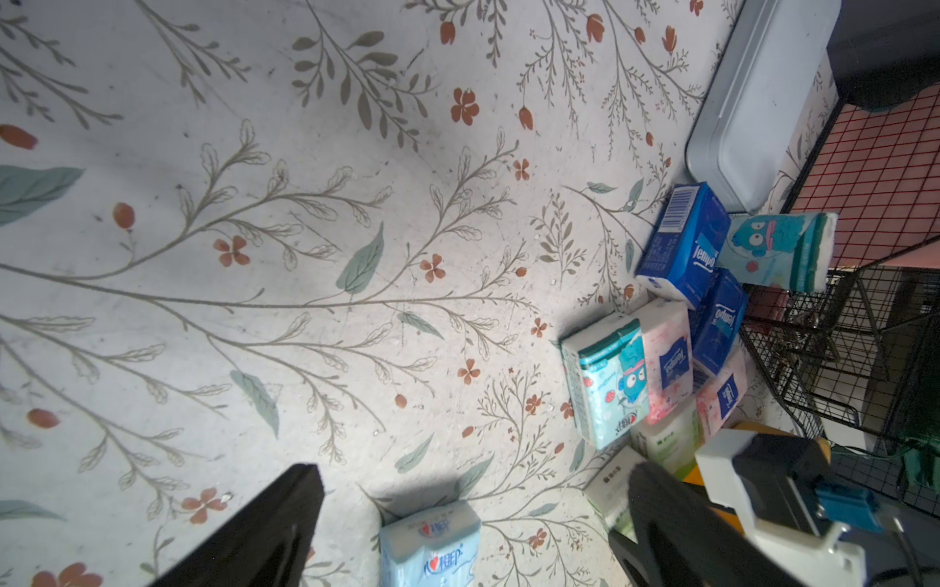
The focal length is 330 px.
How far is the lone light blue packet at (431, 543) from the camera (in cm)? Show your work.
Real size ≈ 5.2 cm
Edges: (380, 543), (478, 543)
Size in the image = 478 - 380 = 98 px
Distance = focal length · real size / size in the image = 330 · 5.2 / 98 = 17.5 cm
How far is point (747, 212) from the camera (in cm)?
27.1
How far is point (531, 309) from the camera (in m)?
0.210
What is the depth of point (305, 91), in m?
0.136
